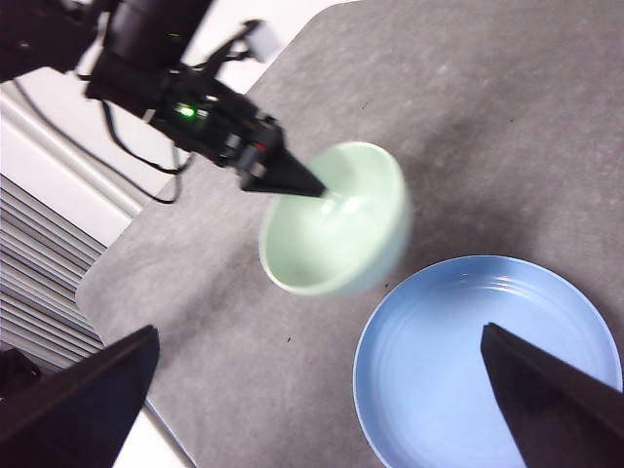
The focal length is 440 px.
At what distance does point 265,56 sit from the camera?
35.1 cm

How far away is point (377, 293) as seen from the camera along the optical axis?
45.1 centimetres

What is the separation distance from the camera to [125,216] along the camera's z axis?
1367 millimetres

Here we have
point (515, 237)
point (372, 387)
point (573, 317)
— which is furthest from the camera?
point (515, 237)

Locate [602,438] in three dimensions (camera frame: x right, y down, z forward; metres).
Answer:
(0.049, 0.036, 0.076)

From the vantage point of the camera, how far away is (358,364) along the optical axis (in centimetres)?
38.8

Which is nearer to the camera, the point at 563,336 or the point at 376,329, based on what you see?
the point at 563,336

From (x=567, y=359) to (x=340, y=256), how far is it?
0.20m

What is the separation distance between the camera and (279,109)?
78.5 centimetres

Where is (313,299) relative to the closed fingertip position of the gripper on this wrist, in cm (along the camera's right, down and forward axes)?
(-0.8, 4.5, 36.6)

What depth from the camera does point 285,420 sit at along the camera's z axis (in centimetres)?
42.0

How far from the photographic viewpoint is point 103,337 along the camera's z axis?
2.112 feet

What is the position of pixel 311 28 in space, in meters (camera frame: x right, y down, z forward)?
(-0.017, -0.425, 0.920)

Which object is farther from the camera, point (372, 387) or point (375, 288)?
point (375, 288)

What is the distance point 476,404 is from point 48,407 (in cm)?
33.0

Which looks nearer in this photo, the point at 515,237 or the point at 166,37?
the point at 166,37

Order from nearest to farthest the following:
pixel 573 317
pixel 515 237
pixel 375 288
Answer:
pixel 573 317
pixel 515 237
pixel 375 288

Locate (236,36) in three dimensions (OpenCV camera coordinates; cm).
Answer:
(-6.4, -15.1, 33.9)

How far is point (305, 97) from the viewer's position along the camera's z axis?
2.501 feet

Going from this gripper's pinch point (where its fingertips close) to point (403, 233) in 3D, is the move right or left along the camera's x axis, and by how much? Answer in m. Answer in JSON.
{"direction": "right", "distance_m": 0.065}

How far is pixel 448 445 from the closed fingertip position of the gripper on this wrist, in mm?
269

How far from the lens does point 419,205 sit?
49.3cm

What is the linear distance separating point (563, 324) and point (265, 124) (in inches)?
11.13

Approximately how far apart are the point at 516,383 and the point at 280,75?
2.768 ft

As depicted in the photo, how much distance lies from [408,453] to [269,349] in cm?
19.0

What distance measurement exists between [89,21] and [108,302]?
0.49 metres

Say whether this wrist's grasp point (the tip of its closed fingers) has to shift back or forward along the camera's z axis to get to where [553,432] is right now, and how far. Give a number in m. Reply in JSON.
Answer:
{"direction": "back", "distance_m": 0.033}
